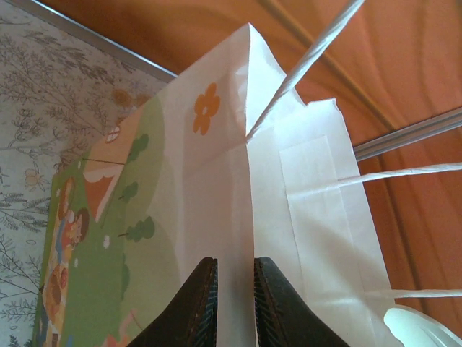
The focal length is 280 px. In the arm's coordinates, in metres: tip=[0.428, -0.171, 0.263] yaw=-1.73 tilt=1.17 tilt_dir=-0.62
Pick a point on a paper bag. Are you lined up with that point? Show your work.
Paper bag: pixel (172, 191)
Going straight down, the gripper lands at: (47, 303)
Gap right in the image ~ 0.004 m
Gap up in the image ~ 0.047 m
Image right, in the arm's axes = (cos(yaw), sin(yaw)) = (cos(-1.73), sin(-1.73)) = (-0.159, -0.987)
Image up, in the arm's axes = (-sin(yaw), cos(yaw)) = (0.987, -0.159)
Move = gap right * image right + gap up * image up = 0.004 * (-0.159, -0.987) + 0.047 * (0.987, -0.159) = (0.046, -0.011) m
New position = tip + move = (0.428, -0.171) + (0.046, -0.011) = (0.474, -0.182) m
Length of the move = sqrt(0.046**2 + (-0.011)**2) = 0.047 m
Lined up (within 0.02 m)? 0.047 >= 0.02, so no
